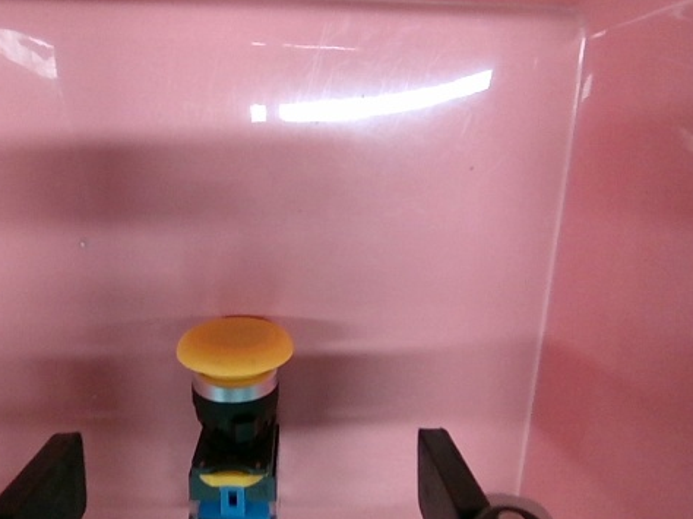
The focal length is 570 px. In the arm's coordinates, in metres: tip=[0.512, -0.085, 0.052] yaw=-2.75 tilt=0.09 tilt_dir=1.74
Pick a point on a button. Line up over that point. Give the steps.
Button: at (234, 453)
Spot straight below the gripper: (256, 403)
Gap right in the image ~ -0.008 m
Gap up in the image ~ -0.018 m
Image right, in the arm's axes = (cos(yaw), sin(yaw)) = (cos(-2.75), sin(-2.75)) = (-0.924, -0.382)
Image up, in the arm's axes = (-sin(yaw), cos(yaw)) = (0.382, -0.924)
Move = gap right * image right + gap up * image up = -0.008 * (-0.924, -0.382) + (-0.018) * (0.382, -0.924) = (0.001, 0.020) m
Goal = tip + move = (0.512, -0.085) + (0.001, 0.020) = (0.513, -0.065) m
Distance to move = sqrt(0.001**2 + 0.020**2) = 0.02002 m
Already lined up (within 0.02 m)? 0.02002 >= 0.02, so no
